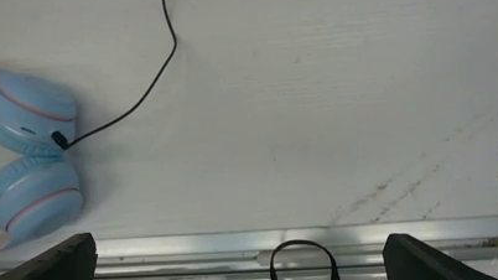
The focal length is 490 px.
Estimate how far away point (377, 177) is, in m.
0.42
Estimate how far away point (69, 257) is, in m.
0.13
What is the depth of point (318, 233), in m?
0.43
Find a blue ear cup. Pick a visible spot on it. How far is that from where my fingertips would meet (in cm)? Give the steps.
Where the fingertips would meet: at (237, 241), depth ~ 14.9 cm
Blue ear cup: at (32, 195), depth ~ 40.6 cm
Forward = object depth - fingertip depth = 40.6 - 14.9 = 25.7 cm
Right of the fingertips ~ -17.5 cm
Down from the fingertips ~ 0.2 cm
Straight-line distance = sqrt(forward**2 + right**2 + down**2) = sqrt(25.7**2 + (-17.5)**2 + 0.2**2) = 31.1 cm
